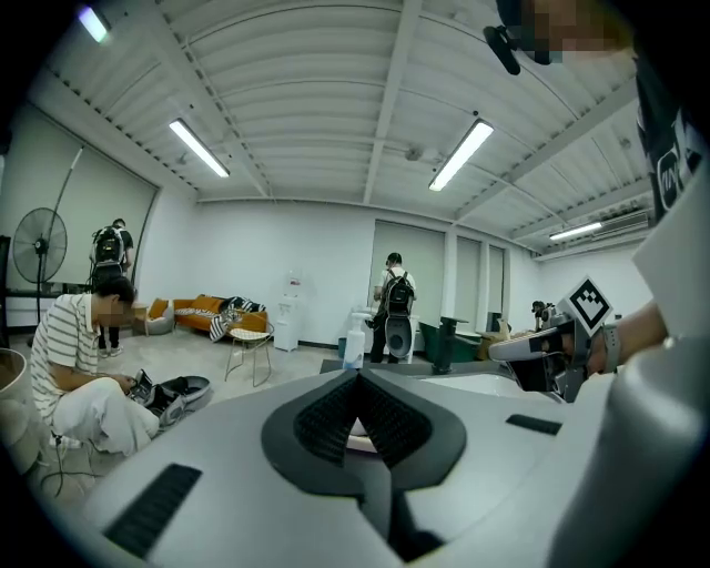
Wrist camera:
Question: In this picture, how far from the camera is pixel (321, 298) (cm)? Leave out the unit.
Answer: 305

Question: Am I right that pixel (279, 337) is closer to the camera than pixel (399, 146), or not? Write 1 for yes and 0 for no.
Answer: 0

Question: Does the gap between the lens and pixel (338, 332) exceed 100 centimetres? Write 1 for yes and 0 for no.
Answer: 1

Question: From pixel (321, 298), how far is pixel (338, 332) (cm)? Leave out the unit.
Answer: 70

